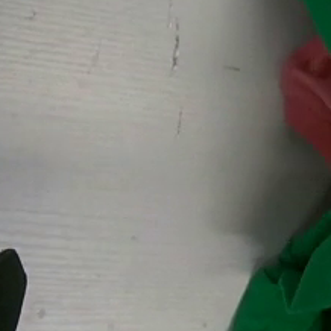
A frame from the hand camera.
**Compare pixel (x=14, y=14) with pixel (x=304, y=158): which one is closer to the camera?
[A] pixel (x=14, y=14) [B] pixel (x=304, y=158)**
[A]

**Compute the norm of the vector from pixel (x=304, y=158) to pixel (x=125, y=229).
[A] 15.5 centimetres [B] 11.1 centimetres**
[B]

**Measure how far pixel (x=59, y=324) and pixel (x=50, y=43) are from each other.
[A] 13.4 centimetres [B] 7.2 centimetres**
[A]

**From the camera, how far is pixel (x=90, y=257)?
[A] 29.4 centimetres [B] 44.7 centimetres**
[A]

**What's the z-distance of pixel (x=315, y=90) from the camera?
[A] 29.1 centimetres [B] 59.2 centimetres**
[A]

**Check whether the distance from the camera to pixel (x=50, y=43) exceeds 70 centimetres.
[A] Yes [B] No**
[B]

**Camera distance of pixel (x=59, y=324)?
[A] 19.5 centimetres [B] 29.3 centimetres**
[B]

